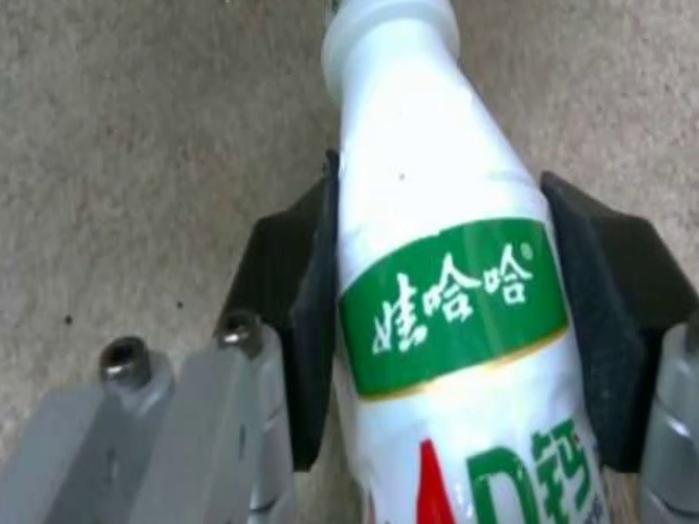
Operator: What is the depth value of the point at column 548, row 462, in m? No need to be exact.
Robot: 0.09
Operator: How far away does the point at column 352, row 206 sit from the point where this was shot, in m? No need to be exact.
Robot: 0.11
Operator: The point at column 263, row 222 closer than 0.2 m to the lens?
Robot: yes
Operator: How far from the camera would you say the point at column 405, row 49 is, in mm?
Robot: 123
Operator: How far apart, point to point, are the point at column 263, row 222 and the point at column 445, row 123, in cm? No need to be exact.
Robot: 4
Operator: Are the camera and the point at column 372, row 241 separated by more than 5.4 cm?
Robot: yes
